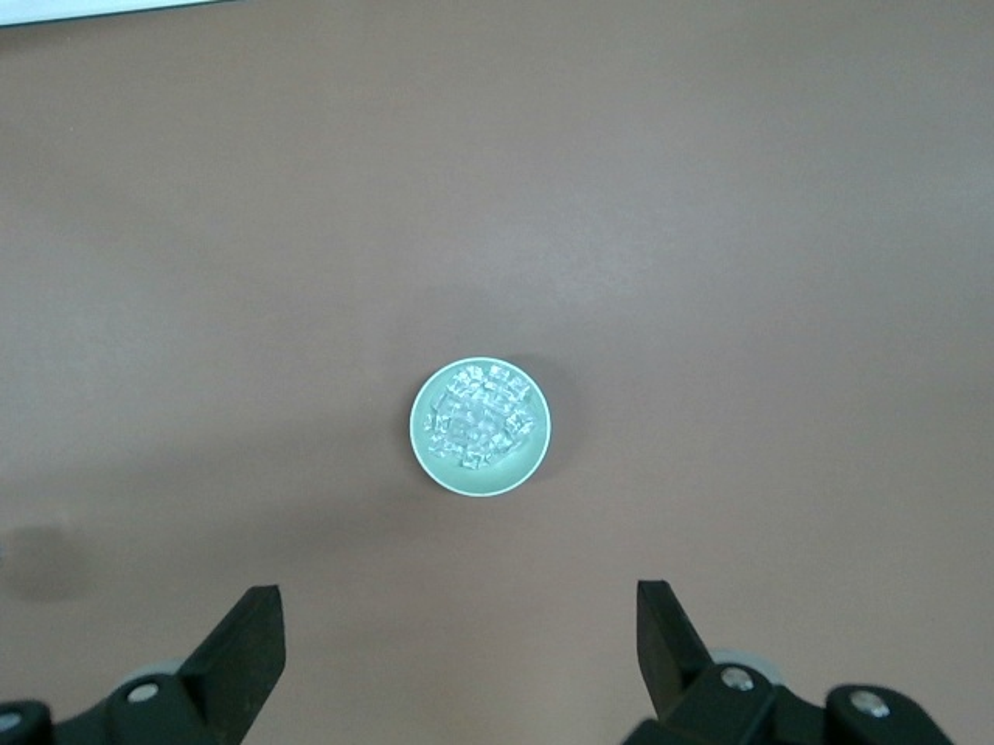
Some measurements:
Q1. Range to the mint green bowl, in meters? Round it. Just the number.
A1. 0.59

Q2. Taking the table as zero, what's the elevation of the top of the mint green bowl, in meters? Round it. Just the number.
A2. 0.04

